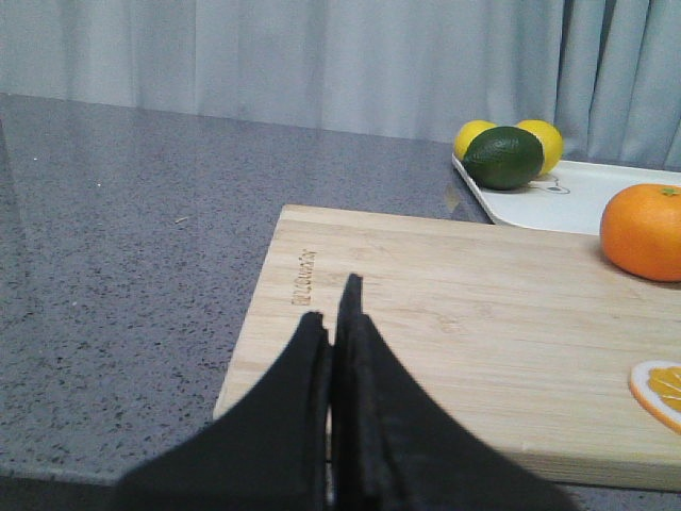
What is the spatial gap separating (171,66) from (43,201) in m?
0.388

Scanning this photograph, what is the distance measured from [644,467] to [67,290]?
295mm

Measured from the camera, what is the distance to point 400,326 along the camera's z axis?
0.880 feet

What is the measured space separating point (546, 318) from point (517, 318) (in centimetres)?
1.7

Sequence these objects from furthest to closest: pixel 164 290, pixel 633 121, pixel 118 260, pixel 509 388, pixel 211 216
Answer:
pixel 633 121 > pixel 211 216 > pixel 118 260 > pixel 164 290 > pixel 509 388

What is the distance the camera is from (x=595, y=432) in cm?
21.3

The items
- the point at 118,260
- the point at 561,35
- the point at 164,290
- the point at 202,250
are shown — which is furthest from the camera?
the point at 561,35

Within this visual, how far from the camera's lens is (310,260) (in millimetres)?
328

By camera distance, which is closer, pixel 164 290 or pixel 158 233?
pixel 164 290

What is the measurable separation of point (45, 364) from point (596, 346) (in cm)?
26.8

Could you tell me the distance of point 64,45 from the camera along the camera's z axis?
0.731 meters

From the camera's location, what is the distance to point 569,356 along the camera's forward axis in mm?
261

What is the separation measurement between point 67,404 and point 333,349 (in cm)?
14.7

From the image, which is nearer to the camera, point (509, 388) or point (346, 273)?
point (509, 388)

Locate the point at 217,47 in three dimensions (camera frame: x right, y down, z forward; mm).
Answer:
(-172, -257, 731)

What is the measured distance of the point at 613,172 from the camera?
0.672 meters

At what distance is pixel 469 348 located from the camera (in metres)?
0.257

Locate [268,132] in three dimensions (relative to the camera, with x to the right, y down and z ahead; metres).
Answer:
(-0.101, -0.138, 0.726)

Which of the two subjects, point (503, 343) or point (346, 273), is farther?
point (346, 273)

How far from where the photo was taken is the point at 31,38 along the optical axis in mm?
728

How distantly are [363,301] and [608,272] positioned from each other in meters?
0.188

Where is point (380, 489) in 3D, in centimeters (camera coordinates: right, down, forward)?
(0.5, 3.1, 6.3)

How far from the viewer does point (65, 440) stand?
199mm
